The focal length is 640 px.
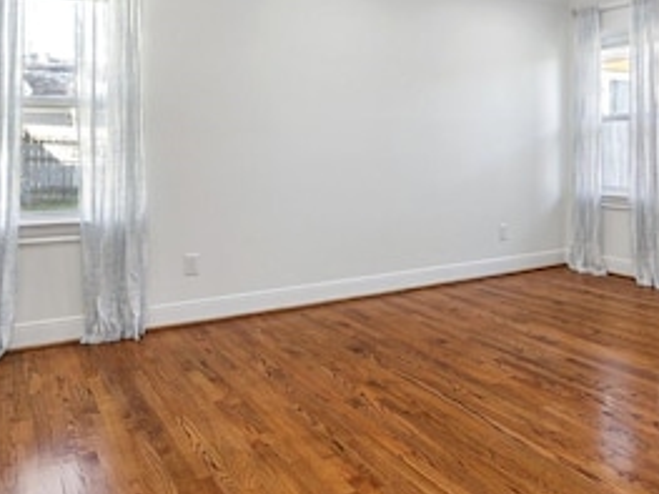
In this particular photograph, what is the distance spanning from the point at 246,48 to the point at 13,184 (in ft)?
5.50

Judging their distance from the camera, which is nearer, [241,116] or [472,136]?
[241,116]

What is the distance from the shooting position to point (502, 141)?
5724 millimetres

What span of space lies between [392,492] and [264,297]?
265 centimetres

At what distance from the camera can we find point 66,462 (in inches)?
111

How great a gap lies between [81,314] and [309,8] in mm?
2597

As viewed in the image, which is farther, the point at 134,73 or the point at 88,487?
the point at 134,73

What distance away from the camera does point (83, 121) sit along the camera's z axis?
4.17 m

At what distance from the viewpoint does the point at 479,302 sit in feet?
16.3

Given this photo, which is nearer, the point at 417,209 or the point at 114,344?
the point at 114,344

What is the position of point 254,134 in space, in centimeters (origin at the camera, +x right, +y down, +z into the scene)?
(-51, -84, 471)

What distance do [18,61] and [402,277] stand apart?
312cm

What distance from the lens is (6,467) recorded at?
281 cm

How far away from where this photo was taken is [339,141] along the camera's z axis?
5.03m

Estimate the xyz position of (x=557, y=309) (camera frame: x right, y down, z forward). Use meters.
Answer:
(1.71, 0.45, 4.63)

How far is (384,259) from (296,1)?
2167mm

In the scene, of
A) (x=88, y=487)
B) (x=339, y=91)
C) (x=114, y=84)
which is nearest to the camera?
(x=88, y=487)

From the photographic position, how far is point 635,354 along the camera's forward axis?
141 inches

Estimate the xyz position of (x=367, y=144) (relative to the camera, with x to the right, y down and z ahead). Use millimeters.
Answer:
(329, -854, 5137)

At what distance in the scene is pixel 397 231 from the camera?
5.36 m

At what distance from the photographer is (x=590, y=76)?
558cm

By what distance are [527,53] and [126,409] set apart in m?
4.50

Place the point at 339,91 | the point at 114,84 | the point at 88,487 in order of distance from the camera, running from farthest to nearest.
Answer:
the point at 339,91 > the point at 114,84 > the point at 88,487
